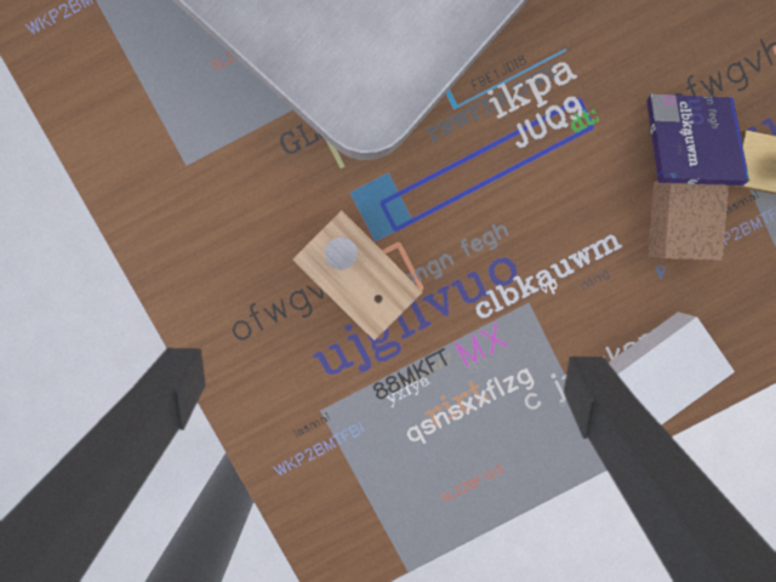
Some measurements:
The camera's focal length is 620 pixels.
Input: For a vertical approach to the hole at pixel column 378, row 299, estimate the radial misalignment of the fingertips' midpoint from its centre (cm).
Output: 1.3
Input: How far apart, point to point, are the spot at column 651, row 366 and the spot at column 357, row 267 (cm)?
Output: 23.6
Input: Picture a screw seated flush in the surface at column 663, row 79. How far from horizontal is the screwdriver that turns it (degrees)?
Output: 90
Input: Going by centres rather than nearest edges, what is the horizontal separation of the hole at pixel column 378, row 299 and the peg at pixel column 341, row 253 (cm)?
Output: 4.1
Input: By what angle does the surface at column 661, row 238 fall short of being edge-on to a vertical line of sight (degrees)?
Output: 2
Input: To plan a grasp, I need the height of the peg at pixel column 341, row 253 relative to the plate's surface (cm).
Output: 1.0
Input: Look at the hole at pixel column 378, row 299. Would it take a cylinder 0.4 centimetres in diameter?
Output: Yes.
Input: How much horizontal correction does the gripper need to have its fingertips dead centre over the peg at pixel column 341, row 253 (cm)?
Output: 2.8
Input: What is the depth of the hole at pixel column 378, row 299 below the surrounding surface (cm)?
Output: 1.1
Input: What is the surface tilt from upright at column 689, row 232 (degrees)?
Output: 90
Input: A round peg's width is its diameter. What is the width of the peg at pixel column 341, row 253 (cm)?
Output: 2.2
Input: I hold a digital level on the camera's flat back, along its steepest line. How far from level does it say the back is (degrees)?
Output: 6
